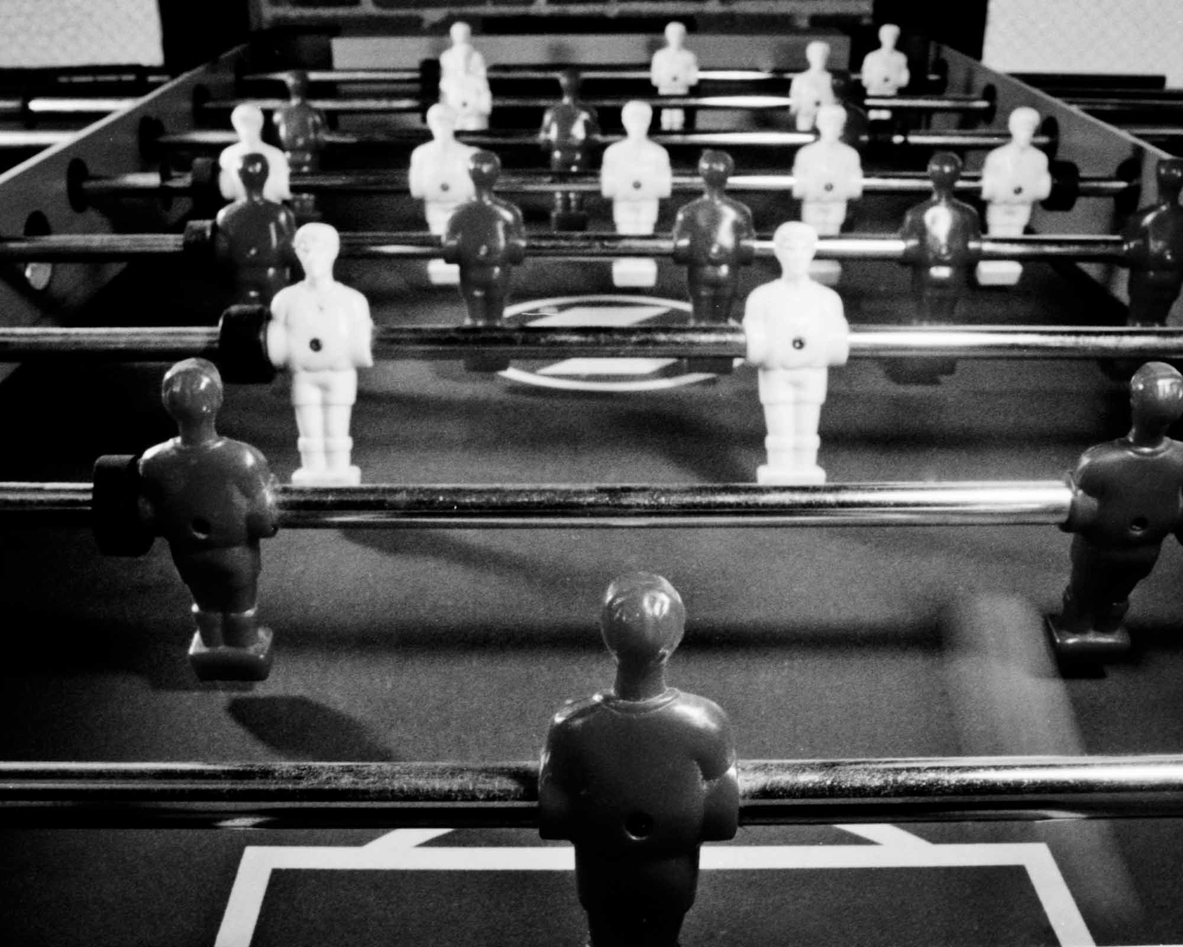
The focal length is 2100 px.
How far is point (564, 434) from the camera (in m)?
1.044
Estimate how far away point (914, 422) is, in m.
1.060
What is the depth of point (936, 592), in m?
0.869
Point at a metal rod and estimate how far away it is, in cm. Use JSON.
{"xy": [549, 184], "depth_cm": 120.4}
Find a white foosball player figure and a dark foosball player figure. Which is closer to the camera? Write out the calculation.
White foosball player figure: pixel (792, 356), depth ≈ 86.8 cm
Dark foosball player figure: pixel (199, 519), depth ≈ 71.1 cm
Compare the depths: 71.1 < 86.8
Closer: dark foosball player figure
